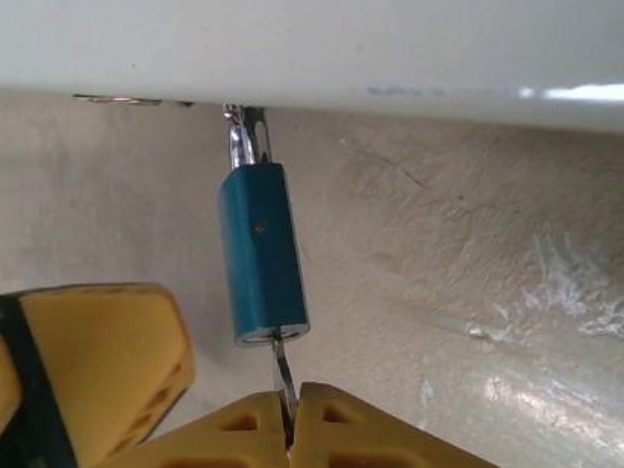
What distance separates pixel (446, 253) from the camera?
5.4 in
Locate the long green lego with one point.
Long green lego not visible
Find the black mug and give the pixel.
Not visible
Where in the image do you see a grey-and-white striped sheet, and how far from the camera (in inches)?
Not in frame
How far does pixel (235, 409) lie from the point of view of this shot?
3.3 in
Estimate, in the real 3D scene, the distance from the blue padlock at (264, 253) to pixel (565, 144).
2.5 in
